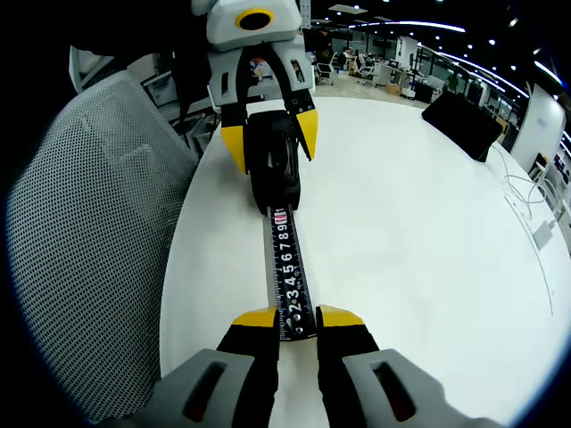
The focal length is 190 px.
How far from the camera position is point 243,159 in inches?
6.48

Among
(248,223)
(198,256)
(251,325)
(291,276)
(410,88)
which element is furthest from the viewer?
(410,88)

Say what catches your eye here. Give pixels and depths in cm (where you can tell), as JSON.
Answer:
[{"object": "case", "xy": [274, 169], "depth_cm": 15.4}, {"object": "grey mesh chair", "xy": [97, 222]}, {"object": "blade", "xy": [287, 273], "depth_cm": 13.1}]

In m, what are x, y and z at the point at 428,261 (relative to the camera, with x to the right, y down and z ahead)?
(0.132, 0.041, 0.146)

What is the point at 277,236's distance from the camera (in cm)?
15.2

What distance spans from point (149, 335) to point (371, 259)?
0.735 ft

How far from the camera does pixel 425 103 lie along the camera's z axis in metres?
2.94

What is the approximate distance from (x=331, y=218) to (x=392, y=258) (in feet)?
0.23

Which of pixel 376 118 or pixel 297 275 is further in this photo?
pixel 376 118

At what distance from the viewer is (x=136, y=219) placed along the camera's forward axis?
0.15 metres

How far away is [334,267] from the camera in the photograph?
15.1 cm

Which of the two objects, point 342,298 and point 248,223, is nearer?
point 342,298

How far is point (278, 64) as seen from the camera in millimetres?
130

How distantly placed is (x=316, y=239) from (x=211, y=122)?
5.112ft

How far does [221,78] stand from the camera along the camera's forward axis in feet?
0.42

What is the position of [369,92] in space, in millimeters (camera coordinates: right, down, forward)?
(1508, -2496, 2873)

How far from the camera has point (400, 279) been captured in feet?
0.46

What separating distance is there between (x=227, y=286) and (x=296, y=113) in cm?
16.2
